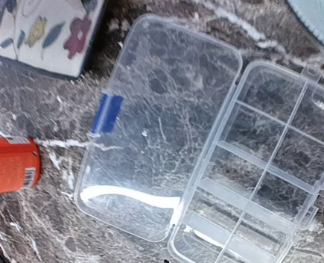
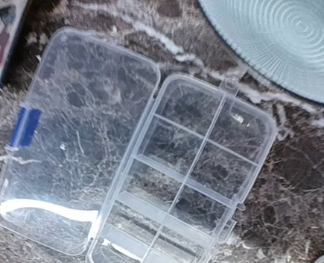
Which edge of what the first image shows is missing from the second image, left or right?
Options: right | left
left
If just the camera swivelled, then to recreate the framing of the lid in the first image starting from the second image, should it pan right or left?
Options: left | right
left
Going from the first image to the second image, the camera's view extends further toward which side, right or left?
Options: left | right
right
